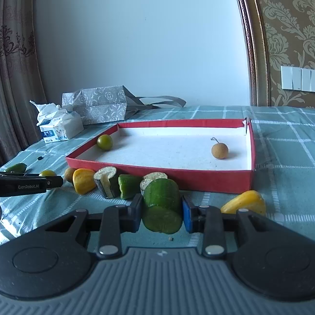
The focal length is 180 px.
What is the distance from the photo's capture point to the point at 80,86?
3.064 feet

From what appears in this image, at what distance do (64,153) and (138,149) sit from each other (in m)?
0.213

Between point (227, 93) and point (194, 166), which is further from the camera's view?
point (227, 93)

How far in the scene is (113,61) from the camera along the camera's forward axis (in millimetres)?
796

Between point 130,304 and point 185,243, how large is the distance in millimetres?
138

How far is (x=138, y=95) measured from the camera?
0.839 meters

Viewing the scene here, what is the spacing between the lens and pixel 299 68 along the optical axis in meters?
0.445

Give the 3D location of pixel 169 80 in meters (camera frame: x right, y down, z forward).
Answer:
(0.053, -0.342, 0.749)

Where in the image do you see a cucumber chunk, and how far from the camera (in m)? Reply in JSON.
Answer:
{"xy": [162, 206], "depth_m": 0.111}

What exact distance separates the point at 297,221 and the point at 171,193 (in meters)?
0.149

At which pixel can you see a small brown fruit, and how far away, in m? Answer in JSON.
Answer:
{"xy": [219, 151], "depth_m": 0.266}

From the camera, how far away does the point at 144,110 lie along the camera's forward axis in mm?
668

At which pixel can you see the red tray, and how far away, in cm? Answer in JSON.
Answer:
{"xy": [207, 182], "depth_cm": 20.6}

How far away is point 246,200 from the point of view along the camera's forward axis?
149 mm

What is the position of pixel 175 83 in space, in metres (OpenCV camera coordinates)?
(0.076, -0.326, 0.747)

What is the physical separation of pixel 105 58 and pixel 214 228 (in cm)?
95.4

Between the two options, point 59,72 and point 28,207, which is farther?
point 59,72

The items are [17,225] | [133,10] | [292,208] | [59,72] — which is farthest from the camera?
[59,72]

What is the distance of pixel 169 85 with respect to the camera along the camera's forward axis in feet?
2.491

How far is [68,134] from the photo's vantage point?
52.0 cm
